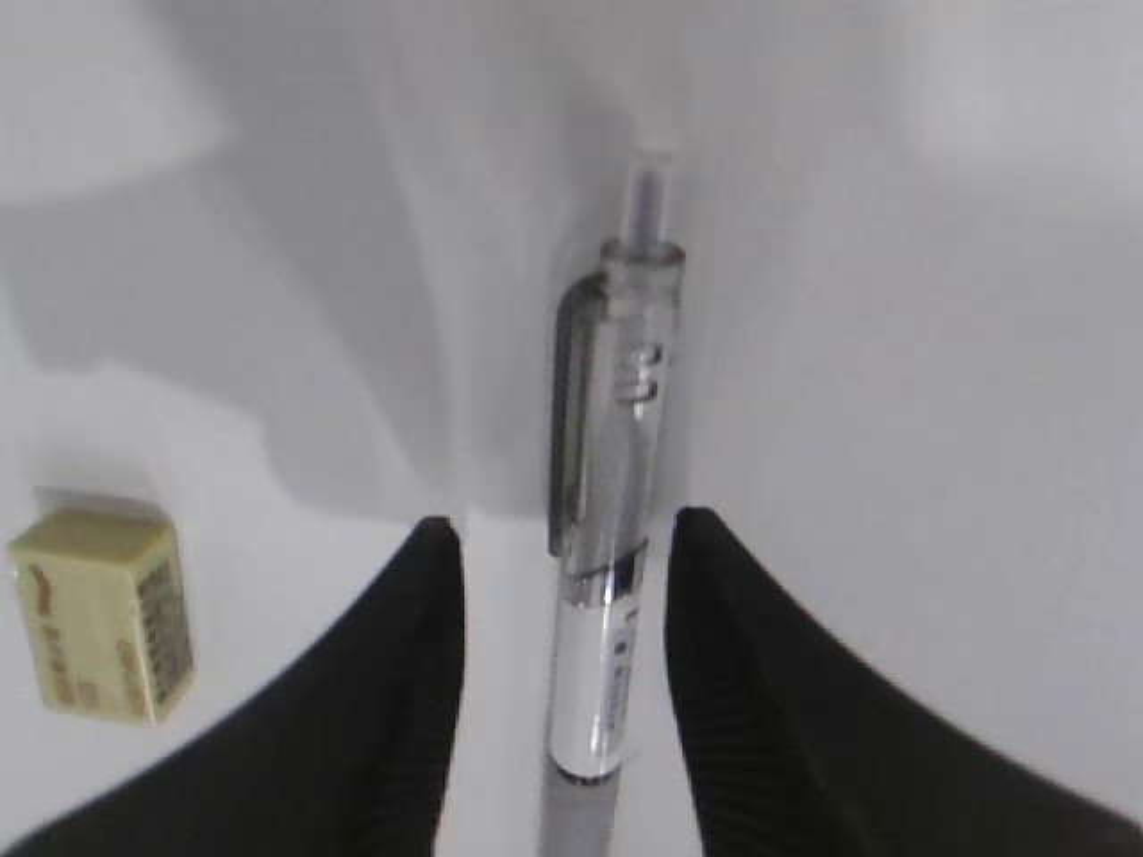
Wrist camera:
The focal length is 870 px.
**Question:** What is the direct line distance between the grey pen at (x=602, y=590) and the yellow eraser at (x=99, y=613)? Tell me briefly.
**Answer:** About 0.08 m, straight-line.

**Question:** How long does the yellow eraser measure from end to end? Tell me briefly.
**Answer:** About 0.03 m.

